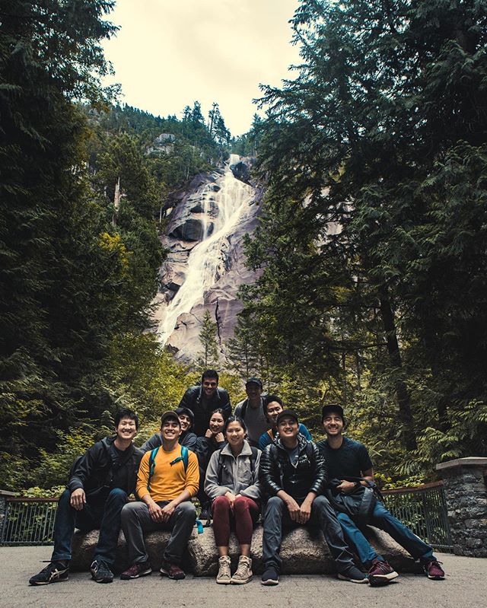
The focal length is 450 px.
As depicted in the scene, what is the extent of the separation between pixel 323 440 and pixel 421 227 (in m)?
5.68

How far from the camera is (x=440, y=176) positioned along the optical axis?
334 inches

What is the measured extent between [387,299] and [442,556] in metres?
6.26

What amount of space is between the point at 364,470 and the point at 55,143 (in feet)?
41.0

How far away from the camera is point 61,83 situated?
13.5 m

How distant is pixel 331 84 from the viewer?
12.2m

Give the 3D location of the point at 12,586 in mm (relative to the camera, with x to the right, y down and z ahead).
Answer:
(-1910, 2335, 3705)

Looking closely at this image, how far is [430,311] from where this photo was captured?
8883 mm

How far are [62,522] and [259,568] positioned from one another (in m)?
1.87

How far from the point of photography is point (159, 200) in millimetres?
44969

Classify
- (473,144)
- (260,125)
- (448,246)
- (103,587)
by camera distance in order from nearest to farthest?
(103,587), (448,246), (473,144), (260,125)

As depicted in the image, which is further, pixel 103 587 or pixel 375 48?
pixel 375 48

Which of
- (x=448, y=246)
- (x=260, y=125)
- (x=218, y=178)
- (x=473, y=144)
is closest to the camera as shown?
(x=448, y=246)

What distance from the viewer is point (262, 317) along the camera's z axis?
1370 cm

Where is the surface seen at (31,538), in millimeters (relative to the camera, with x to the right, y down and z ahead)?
(-4185, 4628, 8844)

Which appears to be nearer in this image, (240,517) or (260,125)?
(240,517)

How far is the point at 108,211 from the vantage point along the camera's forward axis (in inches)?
1185

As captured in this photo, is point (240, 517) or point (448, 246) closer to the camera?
point (240, 517)

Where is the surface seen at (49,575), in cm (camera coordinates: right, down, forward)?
(-166, 232, 383)

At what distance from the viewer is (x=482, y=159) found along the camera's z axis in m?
8.27

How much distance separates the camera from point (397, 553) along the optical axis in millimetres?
4141

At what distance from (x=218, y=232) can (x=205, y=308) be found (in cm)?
1489

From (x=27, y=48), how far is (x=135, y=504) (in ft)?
37.5
